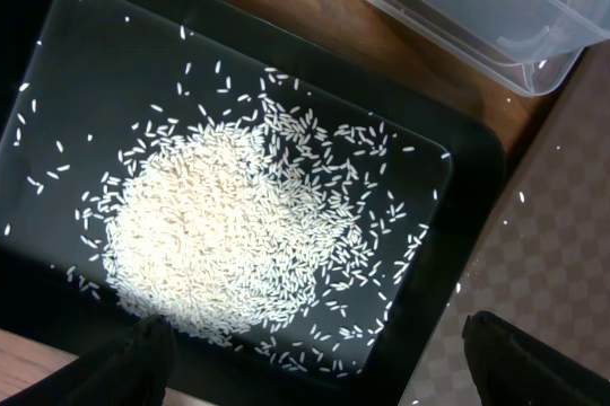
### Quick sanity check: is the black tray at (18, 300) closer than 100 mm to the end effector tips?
no

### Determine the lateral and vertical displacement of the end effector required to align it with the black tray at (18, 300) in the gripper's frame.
163 mm left, then 63 mm down

